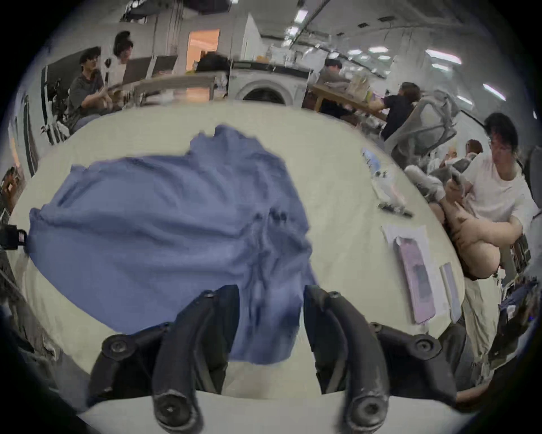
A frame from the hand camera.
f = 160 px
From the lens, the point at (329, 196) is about 0.35m away.
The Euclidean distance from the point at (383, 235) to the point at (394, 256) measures 0.06m.
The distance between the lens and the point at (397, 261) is 0.27m.
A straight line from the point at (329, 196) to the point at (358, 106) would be 1.27m long.
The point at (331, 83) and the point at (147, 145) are 1.60m apart.
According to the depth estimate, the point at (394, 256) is 0.27m from the camera.
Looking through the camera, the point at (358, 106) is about 1.02m away.
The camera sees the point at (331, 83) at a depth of 1.10m.
